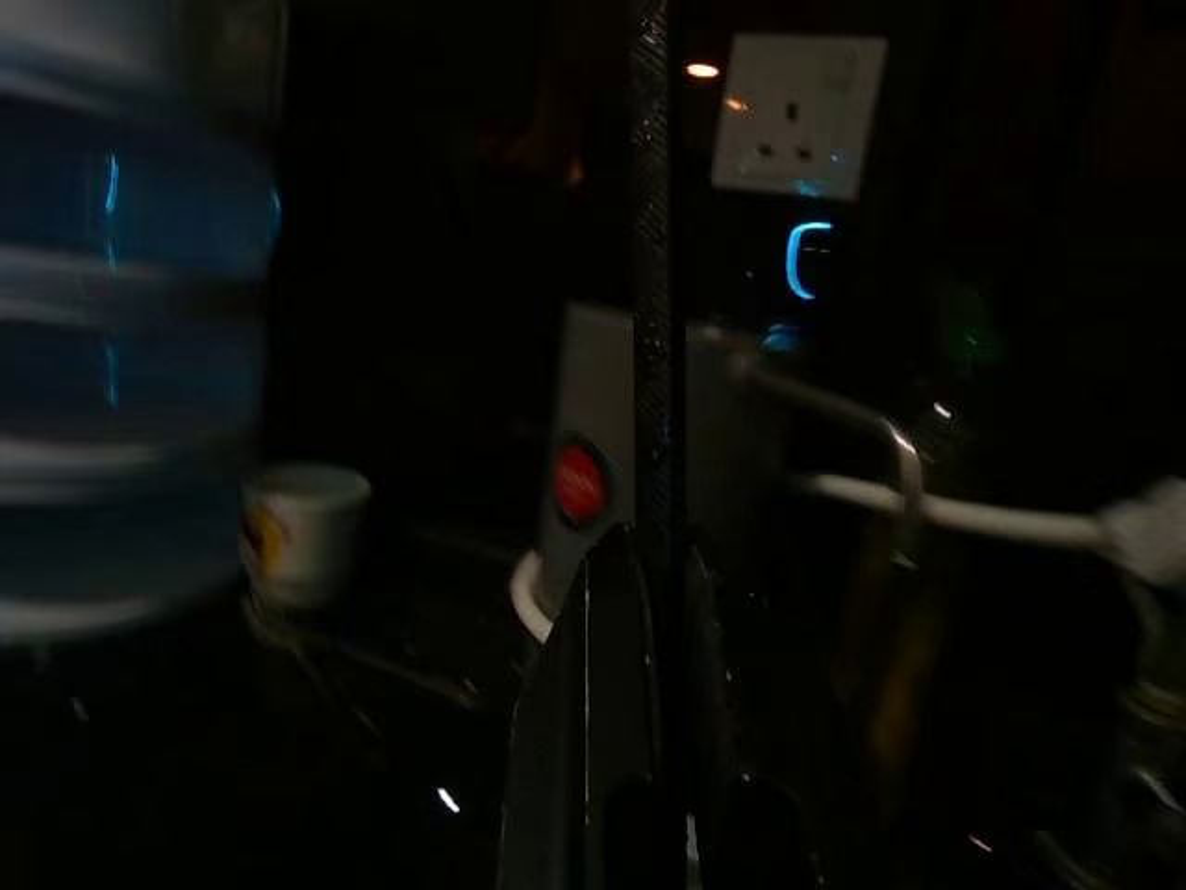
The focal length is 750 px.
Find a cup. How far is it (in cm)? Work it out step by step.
Location: (299, 529)
Edges: (245, 537), (356, 537)
Size in the image = 356 − 245 = 111 px
True size ≈ 7.0 cm
Distance = focal length × true size ÷ size in the image = 750 × 7.0 ÷ 111 = 47.3 cm
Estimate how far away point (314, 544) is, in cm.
48.7
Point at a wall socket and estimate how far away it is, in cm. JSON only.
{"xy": [797, 112], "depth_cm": 43.6}
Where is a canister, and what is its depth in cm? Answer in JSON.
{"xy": [584, 466], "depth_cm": 37.4}
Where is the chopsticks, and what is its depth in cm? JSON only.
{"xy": [647, 243], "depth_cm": 9.8}
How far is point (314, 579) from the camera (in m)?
0.485
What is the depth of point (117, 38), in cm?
42.0
